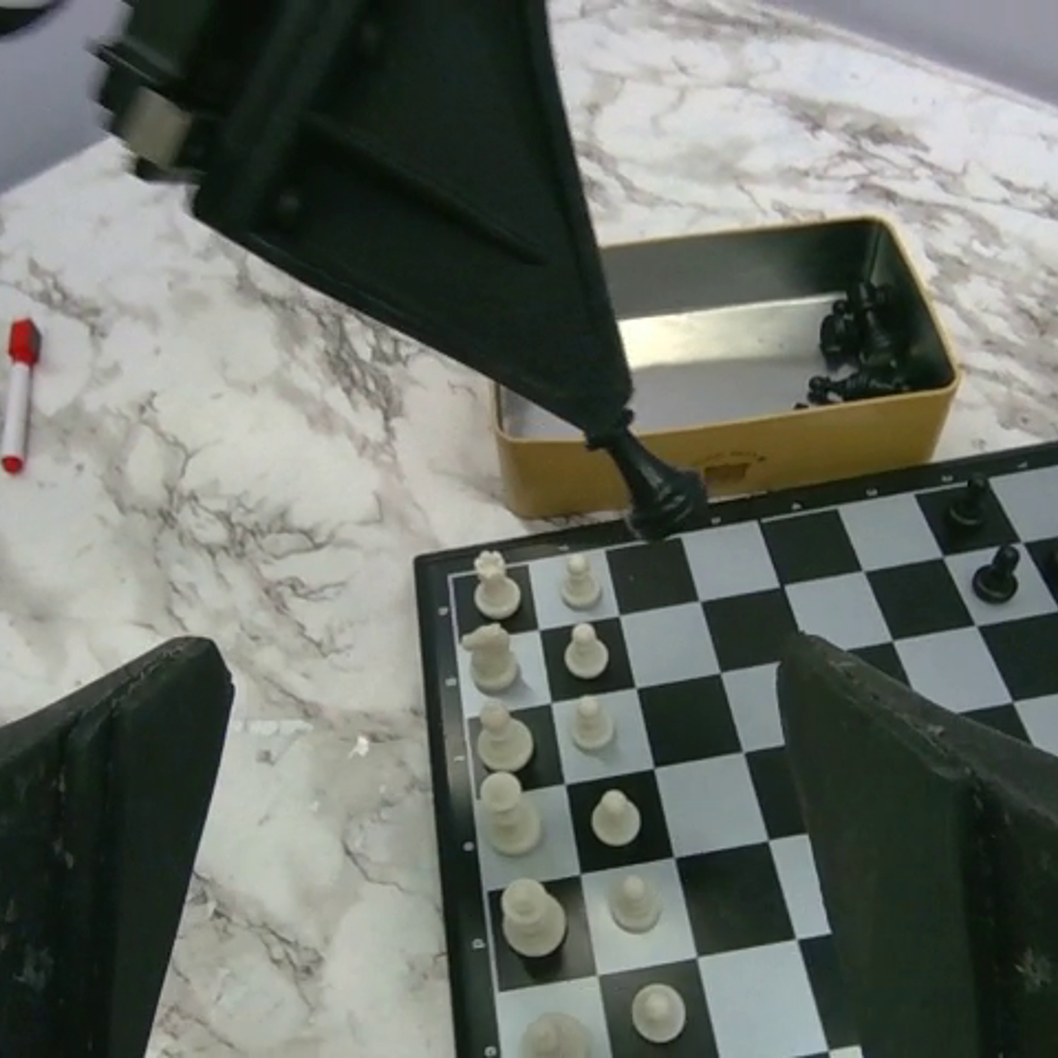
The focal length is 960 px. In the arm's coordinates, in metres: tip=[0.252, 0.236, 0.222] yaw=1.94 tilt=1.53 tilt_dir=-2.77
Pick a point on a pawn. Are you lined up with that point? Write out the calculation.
Pawn: pixel (587, 655)
Going straight down, the gripper lands at: (576, 967)
Gap right in the image ≈ 0.008 m
Gap up in the image ≈ 0.106 m
Image right, in the arm's axes = (cos(yaw), sin(yaw)) = (cos(1.94), sin(1.94)) = (-0.361, 0.933)
Image up, in the arm's axes = (-sin(yaw), cos(yaw)) = (-0.933, -0.361)
Move = gap right × image right + gap up × image up = 0.008 × (-0.361, 0.933) + 0.106 × (-0.933, -0.361) = (-0.102, -0.031) m
Goal = tip + move = (0.252, 0.236) + (-0.102, -0.031) = (0.150, 0.205) m
Distance to move = √((-0.102)² + (-0.031)²) = 0.107 m
Lined up (within 0.02 m)? 0.107 ≥ 0.02, so no
